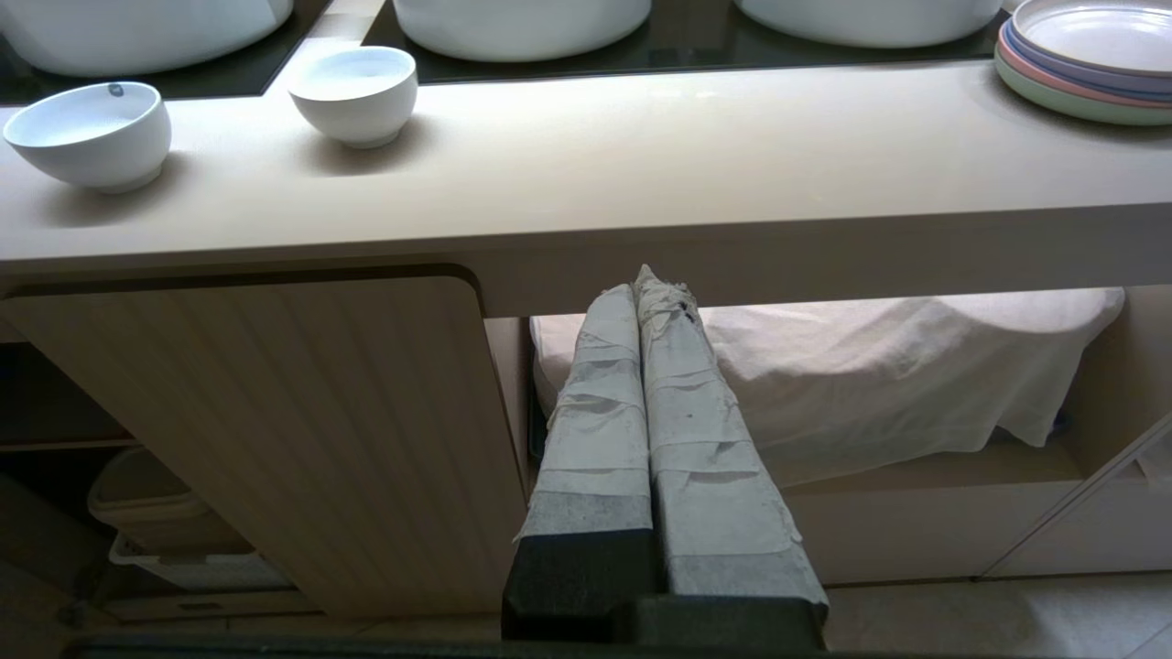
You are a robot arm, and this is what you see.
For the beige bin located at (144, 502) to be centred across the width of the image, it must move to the right.
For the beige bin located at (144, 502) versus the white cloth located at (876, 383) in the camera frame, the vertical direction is down.
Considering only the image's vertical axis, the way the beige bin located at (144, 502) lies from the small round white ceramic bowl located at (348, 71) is down.
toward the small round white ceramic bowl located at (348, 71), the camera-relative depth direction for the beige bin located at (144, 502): closer
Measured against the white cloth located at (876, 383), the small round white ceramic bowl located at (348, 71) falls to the left in the image.
